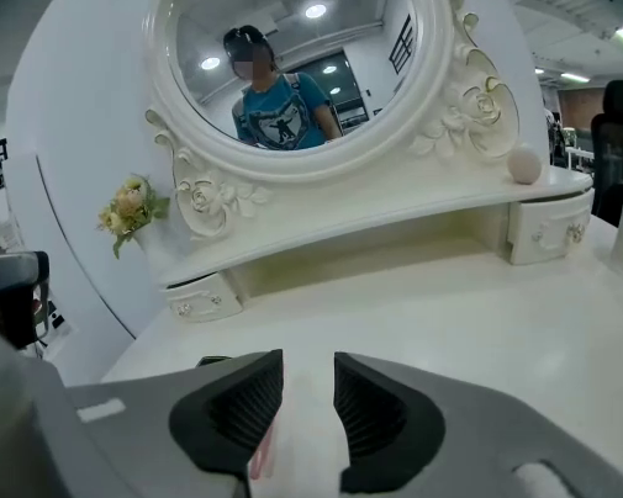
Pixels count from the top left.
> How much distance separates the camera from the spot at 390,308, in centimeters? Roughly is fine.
I'd estimate 19 cm.
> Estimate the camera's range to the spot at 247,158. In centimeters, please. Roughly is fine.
It's about 29 cm away.
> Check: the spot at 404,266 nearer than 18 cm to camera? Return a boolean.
False
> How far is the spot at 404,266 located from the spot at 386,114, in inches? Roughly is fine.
It's about 9 in.
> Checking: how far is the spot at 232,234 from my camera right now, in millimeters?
About 367 mm.
